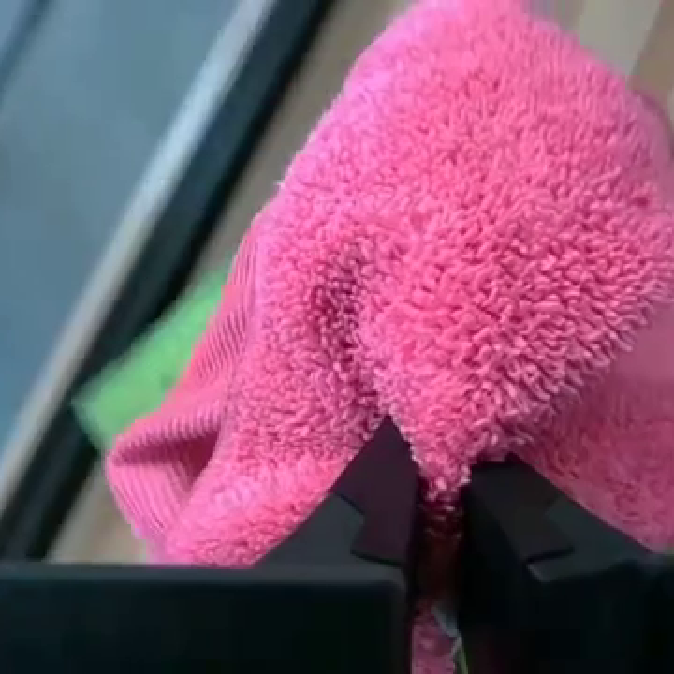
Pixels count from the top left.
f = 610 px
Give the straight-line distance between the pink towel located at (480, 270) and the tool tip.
1.5in.
